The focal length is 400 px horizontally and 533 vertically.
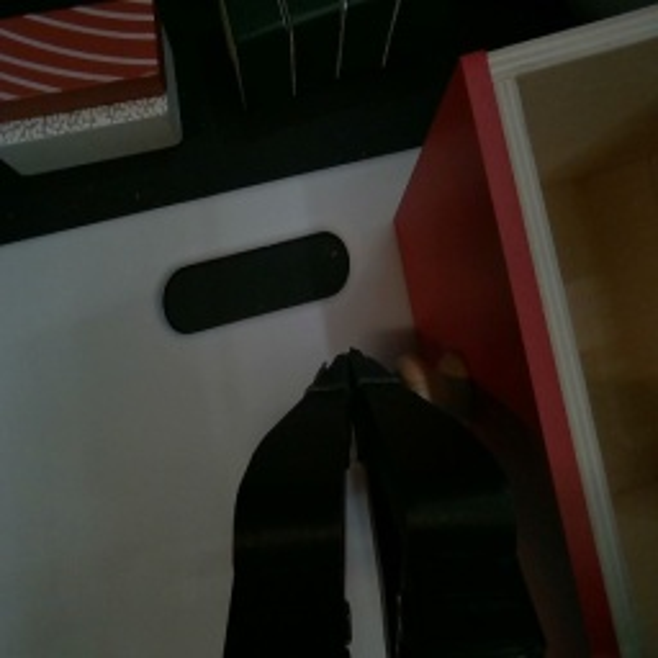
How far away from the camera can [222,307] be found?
0.512 ft

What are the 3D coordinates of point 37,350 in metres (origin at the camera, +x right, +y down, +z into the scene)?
(-0.110, 0.006, 0.150)

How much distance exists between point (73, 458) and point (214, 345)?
60mm

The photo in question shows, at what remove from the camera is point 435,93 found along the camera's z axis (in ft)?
0.565

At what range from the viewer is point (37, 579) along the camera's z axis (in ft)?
0.472

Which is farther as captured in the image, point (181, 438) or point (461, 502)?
point (181, 438)

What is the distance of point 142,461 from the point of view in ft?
0.492

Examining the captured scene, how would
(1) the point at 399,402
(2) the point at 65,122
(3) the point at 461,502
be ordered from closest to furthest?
(3) the point at 461,502
(1) the point at 399,402
(2) the point at 65,122

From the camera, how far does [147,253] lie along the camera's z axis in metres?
0.156

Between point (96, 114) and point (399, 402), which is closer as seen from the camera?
point (399, 402)

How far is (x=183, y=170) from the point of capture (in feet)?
0.525

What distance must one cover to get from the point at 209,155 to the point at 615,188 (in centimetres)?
16.7

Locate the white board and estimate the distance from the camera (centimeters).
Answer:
(155, 389), 15.2 centimeters

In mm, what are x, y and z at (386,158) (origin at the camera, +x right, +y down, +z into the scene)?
(24, -54, 168)

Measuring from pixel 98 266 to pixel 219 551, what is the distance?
0.094 m

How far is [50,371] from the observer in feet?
0.490

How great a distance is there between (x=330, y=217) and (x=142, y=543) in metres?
0.117

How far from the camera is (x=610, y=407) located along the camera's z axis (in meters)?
0.162
